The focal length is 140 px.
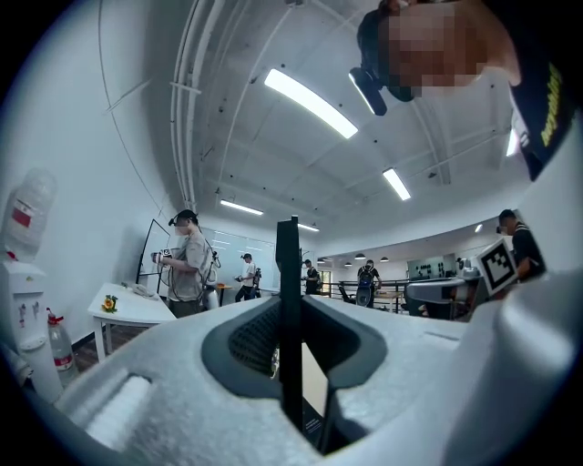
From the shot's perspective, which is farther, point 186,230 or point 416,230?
point 416,230

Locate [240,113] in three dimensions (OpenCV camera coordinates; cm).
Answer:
(-93.2, -214.8, 198.1)

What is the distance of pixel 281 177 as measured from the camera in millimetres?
3711

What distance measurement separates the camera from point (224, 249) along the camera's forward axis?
4.23 m

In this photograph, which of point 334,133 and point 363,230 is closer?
point 334,133

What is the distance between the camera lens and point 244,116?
2038 mm

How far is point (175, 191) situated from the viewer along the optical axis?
2946 mm

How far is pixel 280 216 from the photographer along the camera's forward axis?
219.69 inches

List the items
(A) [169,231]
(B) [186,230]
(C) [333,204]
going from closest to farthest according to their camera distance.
(B) [186,230] → (A) [169,231] → (C) [333,204]

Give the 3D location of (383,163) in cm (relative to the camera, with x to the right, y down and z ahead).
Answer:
(219.9, -159.7, 271.7)

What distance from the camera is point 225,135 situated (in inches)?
94.27

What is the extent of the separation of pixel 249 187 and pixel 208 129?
2.01 m

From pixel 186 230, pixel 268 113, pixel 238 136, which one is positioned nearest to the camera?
pixel 186 230

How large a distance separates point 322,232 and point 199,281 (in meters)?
5.53

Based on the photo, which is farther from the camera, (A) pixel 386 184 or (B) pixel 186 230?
(A) pixel 386 184

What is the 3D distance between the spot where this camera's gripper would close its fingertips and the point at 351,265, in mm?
6426

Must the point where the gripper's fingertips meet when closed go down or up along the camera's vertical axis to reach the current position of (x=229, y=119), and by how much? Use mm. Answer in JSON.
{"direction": "up", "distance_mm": 2181}

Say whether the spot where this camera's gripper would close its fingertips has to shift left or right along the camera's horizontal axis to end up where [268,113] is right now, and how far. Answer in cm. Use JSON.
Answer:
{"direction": "left", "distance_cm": 41.4}

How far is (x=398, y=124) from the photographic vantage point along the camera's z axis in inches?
68.95

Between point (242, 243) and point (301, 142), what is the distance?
359.5cm

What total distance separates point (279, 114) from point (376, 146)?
2.06m

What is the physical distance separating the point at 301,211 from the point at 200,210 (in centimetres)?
353.0

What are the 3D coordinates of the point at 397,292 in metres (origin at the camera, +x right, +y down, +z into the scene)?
(2.913, 1.704, 3.035)

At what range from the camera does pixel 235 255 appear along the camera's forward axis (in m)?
4.38

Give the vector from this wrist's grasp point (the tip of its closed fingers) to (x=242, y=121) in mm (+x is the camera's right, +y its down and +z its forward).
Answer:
(-929, -2139, 2035)

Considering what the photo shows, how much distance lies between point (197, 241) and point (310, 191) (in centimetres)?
367.7

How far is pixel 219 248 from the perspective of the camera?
4148 millimetres
